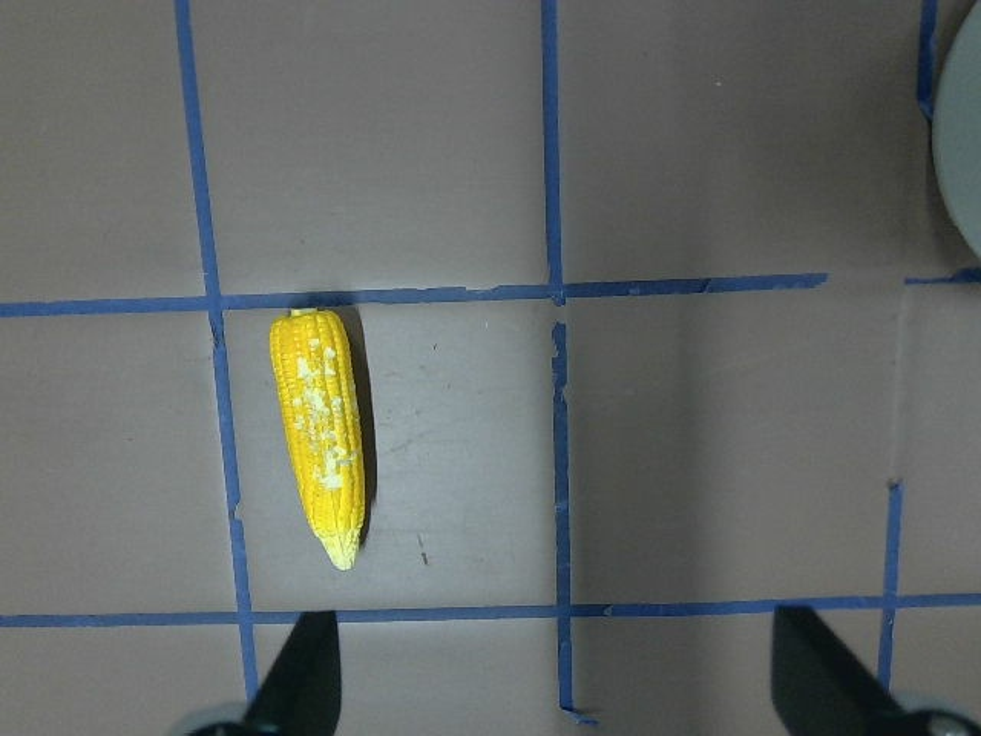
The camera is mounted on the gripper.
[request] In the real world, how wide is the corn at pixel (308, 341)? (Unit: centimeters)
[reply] 4.7 cm
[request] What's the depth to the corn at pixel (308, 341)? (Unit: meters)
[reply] 0.450 m
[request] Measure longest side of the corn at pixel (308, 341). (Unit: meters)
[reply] 0.182 m
